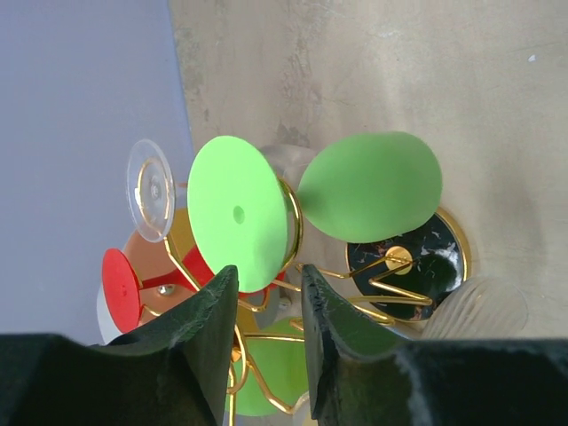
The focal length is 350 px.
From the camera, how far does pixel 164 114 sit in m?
0.741

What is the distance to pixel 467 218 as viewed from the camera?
383 millimetres

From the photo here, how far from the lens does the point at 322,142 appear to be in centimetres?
50.7

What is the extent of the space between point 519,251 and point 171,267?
1.364 feet

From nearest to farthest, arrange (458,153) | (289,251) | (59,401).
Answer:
(59,401), (289,251), (458,153)

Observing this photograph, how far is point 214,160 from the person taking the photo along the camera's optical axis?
0.166m

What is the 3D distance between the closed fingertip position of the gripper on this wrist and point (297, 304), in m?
0.448

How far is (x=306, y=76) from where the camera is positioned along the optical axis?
512 millimetres

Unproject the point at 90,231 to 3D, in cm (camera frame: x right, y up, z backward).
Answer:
(-35.3, -2.7, -61.2)

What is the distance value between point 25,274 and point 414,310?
0.584m

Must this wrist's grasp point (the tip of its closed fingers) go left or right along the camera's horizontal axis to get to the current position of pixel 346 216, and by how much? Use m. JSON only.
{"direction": "right", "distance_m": 0.042}

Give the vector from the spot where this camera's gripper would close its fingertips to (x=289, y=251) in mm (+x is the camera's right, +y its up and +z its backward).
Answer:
(9, 9, -3)

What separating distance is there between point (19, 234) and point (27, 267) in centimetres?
5.4

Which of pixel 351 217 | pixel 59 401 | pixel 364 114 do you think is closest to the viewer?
pixel 59 401

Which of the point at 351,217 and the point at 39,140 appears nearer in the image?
the point at 351,217

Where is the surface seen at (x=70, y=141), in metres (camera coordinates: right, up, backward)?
(-0.390, 0.133, -0.611)

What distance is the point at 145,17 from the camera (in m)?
0.745

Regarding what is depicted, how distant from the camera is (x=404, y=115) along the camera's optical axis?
0.418 meters

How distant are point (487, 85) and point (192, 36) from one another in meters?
0.581

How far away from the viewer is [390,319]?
0.442 meters

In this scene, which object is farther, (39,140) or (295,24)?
(39,140)

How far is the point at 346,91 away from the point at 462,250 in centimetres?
25.4

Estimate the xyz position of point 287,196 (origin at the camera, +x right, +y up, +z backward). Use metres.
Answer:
(-0.001, 0.008, -0.150)

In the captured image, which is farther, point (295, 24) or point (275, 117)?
point (275, 117)

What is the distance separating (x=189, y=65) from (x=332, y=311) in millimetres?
745

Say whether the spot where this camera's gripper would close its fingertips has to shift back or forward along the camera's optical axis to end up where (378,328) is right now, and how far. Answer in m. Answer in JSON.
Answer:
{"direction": "back", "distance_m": 0.067}

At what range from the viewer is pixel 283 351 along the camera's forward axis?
0.333 m
